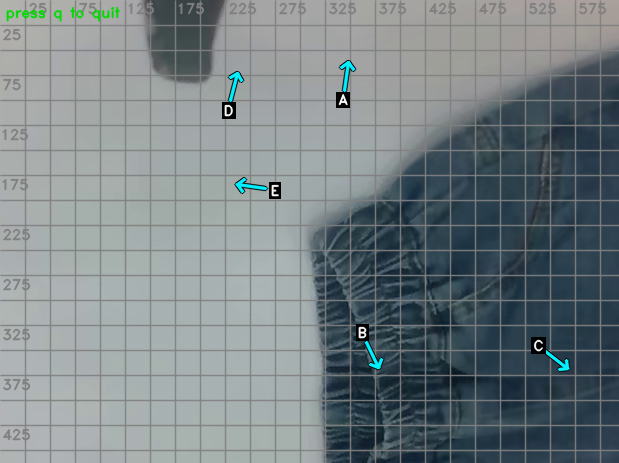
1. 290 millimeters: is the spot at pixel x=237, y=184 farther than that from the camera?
Yes.
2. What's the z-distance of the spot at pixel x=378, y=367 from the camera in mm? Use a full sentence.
From the lens, the spot at pixel x=378, y=367 is about 504 millimeters away.
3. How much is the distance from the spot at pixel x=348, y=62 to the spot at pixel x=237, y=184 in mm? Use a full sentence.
distance from the spot at pixel x=348, y=62 to the spot at pixel x=237, y=184 is roughly 82 millimeters
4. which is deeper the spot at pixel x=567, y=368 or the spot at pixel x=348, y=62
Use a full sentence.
Of the spot at pixel x=567, y=368 and the spot at pixel x=348, y=62, the camera is farther from the spot at pixel x=567, y=368.
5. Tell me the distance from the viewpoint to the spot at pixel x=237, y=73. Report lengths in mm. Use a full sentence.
The image puts the spot at pixel x=237, y=73 at a depth of 440 millimeters.
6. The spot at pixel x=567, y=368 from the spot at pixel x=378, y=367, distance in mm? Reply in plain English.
Straight-line distance, the spot at pixel x=567, y=368 to the spot at pixel x=378, y=367: 103 millimeters.
